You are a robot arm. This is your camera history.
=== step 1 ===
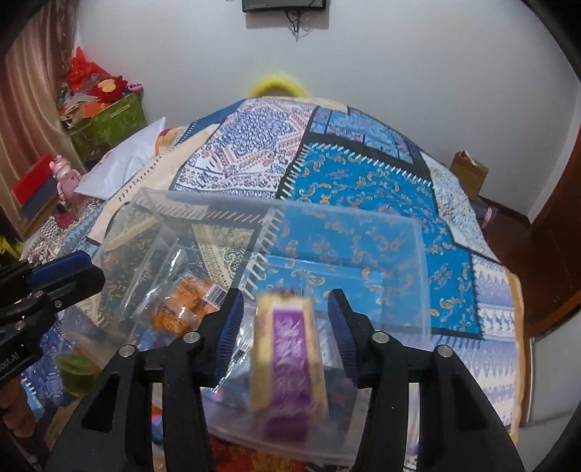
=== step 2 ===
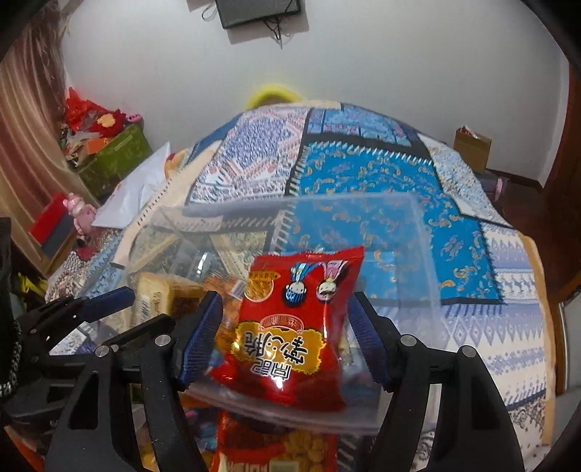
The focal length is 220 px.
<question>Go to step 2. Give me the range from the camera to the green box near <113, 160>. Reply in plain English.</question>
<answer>Approximately 1.055 metres.</answer>
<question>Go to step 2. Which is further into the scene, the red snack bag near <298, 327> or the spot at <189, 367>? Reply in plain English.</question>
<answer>It would be the red snack bag near <298, 327>.</answer>
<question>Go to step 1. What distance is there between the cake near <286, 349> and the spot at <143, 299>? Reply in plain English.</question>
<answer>Around 0.184 metres, point to point.</answer>
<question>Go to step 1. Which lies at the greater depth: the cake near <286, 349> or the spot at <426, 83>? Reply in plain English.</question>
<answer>The spot at <426, 83> is the more distant one.</answer>
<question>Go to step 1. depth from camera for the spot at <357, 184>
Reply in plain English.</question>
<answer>The camera is 0.280 metres from the spot at <357, 184>.</answer>
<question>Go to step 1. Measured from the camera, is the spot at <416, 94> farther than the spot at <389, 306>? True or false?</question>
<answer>true</answer>
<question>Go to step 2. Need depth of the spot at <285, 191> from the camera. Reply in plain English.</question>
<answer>0.288 metres or so.</answer>
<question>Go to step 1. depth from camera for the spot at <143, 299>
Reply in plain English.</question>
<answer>Close to 0.199 metres.</answer>
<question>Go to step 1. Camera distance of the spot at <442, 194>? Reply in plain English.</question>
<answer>Roughly 0.298 metres from the viewpoint.</answer>
